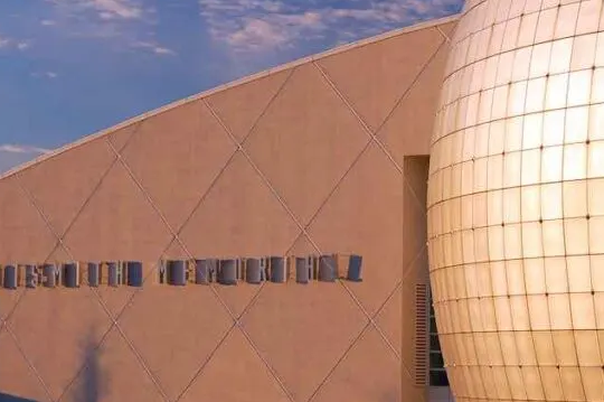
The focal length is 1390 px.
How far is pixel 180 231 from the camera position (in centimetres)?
4857

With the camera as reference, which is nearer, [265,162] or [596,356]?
[596,356]

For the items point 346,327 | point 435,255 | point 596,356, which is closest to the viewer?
point 596,356

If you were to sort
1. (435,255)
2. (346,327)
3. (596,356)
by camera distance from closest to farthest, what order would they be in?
(596,356) → (435,255) → (346,327)

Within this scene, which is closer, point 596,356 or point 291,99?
point 596,356

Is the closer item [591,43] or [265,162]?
[591,43]

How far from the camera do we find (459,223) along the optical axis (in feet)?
98.2

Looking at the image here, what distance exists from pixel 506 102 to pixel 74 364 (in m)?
27.6

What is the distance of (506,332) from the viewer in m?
28.2

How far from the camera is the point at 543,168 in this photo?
27035 millimetres

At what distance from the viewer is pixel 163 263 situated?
48913 millimetres

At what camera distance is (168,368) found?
48503 mm

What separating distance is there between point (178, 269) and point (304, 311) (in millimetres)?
5902

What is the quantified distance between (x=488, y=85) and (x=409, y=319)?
14625mm

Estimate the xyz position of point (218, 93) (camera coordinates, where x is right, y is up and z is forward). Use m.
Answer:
(-2.82, 3.65, 47.44)

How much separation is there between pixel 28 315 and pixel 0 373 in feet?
9.81

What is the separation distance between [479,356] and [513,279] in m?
2.49

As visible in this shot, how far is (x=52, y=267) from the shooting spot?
5294 cm

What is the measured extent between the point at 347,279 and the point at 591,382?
59.6ft

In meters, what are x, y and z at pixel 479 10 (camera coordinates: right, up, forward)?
(4.04, 4.34, 31.43)

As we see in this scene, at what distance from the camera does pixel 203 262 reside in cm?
4777

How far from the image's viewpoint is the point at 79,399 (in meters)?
51.6

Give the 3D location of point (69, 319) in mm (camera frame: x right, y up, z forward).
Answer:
(-8547, -4377, 52063)
